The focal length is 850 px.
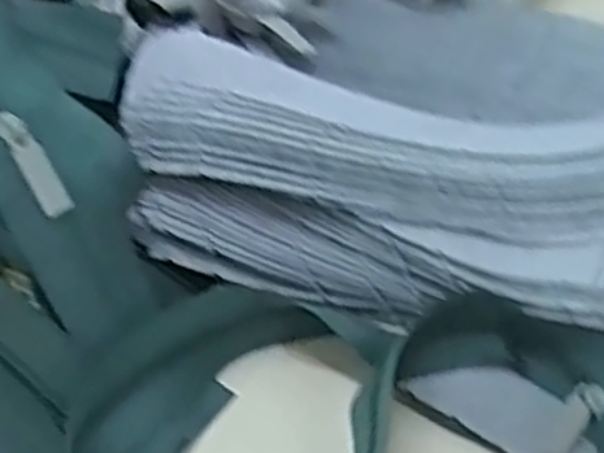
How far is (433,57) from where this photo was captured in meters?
0.442

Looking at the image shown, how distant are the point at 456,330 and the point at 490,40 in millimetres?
191

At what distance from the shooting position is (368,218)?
35.7cm

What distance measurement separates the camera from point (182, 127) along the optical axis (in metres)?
0.360

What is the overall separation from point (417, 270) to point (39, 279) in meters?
0.149

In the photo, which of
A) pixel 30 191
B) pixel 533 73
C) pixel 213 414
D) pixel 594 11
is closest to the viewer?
pixel 30 191

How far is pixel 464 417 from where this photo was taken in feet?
1.092

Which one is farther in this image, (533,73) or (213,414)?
(533,73)

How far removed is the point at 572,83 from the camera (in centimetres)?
43.2

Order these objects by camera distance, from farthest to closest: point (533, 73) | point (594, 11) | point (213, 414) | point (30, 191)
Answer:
point (594, 11)
point (533, 73)
point (213, 414)
point (30, 191)

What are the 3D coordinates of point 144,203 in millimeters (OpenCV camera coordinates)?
(-67, -10, 369)

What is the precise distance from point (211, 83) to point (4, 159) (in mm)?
91

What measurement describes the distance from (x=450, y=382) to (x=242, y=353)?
3.48 inches

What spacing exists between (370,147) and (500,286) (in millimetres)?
82

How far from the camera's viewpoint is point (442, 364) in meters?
0.338

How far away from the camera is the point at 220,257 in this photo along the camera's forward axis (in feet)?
1.233

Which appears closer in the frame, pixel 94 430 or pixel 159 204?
pixel 94 430

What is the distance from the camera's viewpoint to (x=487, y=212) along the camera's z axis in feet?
1.152

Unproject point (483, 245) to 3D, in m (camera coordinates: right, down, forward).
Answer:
(0.075, 0.008, 0.345)

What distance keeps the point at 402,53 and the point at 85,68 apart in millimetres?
161

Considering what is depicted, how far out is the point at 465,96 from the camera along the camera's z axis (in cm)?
42.2

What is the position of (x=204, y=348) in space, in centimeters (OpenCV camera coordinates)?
(-4.0, 5.0, 35.2)
